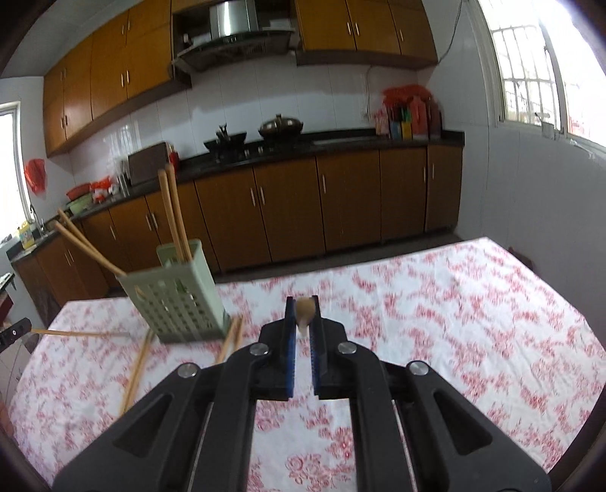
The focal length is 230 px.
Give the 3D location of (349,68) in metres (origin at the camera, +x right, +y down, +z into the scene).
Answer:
(0.390, -1.487, 1.487)

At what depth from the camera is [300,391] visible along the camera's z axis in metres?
0.234

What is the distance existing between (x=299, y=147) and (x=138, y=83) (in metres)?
1.318

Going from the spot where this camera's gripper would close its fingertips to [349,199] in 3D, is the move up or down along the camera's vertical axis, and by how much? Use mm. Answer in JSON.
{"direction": "up", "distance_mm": 337}

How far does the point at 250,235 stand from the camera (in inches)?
57.87

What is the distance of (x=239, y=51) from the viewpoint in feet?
3.812

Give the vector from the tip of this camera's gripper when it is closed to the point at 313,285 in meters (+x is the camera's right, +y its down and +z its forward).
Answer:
(0.019, 0.032, 0.285)

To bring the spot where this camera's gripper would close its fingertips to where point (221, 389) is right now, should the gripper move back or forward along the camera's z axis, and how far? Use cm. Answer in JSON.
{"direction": "back", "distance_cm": 7.1}

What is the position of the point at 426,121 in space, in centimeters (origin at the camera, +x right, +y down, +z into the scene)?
(93.8, -94.8, 139.1)

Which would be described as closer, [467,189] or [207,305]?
[207,305]

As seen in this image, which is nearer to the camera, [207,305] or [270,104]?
[207,305]

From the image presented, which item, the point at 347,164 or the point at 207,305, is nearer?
the point at 207,305

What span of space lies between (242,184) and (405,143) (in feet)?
3.502

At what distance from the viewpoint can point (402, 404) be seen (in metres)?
0.060

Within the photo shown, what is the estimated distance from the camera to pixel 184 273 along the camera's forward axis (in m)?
0.253

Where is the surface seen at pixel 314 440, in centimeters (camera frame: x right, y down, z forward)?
(1.3, 19.7, 17.5)

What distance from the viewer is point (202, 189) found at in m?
1.288

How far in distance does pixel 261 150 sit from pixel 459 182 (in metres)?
1.490

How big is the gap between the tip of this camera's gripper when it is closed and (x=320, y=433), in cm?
16.5

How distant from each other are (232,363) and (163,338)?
327 mm

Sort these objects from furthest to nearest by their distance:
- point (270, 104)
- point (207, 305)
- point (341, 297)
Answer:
point (270, 104) → point (341, 297) → point (207, 305)

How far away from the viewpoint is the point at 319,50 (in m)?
1.147

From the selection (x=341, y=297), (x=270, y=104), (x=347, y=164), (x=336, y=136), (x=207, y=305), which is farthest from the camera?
(x=336, y=136)

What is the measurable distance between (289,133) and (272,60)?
0.758 meters

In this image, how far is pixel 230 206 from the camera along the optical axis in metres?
1.363

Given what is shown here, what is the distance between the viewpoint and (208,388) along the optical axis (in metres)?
0.064

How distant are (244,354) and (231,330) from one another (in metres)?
0.282
